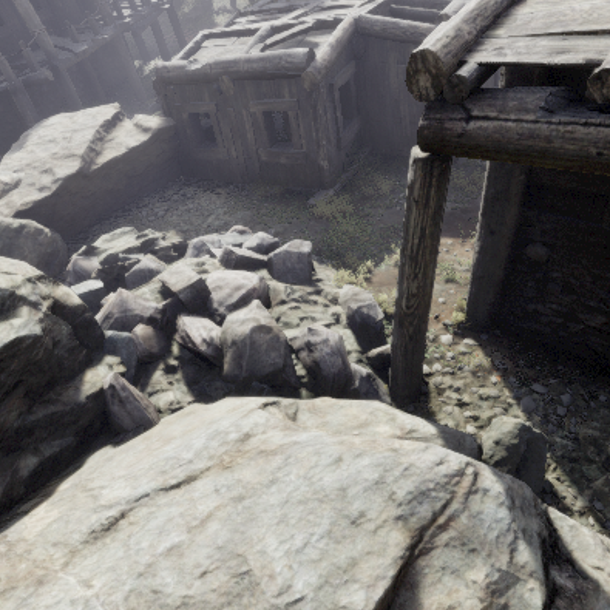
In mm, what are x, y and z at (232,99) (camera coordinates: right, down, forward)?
(-1794, -4950, 12396)

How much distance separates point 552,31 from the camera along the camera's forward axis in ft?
14.2

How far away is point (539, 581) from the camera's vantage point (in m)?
3.84

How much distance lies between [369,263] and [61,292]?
5504 mm

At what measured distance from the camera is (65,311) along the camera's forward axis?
6713 millimetres

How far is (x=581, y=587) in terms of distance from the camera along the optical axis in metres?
3.84

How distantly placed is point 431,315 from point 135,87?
18.0 meters

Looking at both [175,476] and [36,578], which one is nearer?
[36,578]

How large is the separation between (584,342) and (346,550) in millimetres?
5185

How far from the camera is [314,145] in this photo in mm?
12023

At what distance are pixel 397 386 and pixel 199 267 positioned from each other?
4017 mm

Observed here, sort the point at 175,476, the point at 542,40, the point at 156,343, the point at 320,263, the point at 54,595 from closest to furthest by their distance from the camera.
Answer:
the point at 54,595, the point at 542,40, the point at 175,476, the point at 156,343, the point at 320,263

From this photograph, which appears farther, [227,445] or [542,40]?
[227,445]

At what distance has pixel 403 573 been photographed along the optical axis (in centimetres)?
376

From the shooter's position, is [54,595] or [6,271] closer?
[54,595]

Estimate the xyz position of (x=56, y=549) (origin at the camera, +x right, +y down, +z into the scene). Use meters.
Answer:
(-2.28, 2.24, 4.29)

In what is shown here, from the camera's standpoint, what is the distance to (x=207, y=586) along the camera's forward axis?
373 centimetres

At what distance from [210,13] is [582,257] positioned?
32.8 metres

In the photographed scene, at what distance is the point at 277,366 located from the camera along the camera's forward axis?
6.69 meters

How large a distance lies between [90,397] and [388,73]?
10.5 m

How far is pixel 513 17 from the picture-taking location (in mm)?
4782

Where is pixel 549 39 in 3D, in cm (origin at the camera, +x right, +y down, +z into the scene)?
(199, -216, 431)

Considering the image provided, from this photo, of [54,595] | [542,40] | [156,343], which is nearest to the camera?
[54,595]
